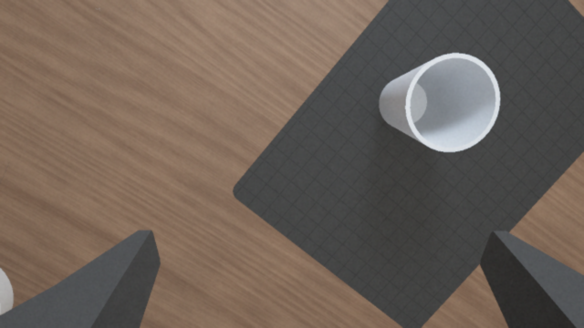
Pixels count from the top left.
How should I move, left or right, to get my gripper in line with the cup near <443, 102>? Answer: Right.
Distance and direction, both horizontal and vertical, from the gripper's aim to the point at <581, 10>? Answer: Right 0.266 m, up 0.019 m.
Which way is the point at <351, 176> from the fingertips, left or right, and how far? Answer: Right 0.049 m.
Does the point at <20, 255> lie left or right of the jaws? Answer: Left.
